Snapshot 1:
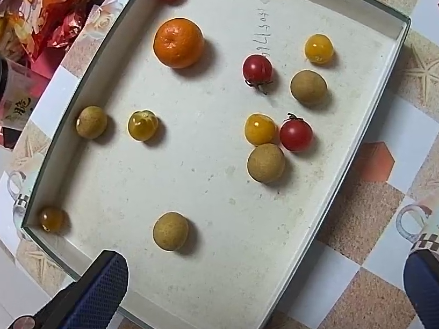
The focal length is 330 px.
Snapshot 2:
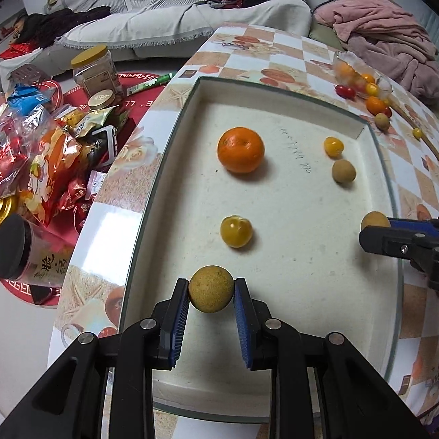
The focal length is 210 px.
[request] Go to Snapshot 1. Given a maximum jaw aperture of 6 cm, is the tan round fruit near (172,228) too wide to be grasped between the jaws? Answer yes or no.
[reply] no
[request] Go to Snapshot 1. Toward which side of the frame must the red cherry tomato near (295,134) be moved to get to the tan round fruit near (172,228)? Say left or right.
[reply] left
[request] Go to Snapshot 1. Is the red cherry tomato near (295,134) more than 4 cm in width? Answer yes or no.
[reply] no
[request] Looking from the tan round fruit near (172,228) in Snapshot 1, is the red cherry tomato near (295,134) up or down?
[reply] up
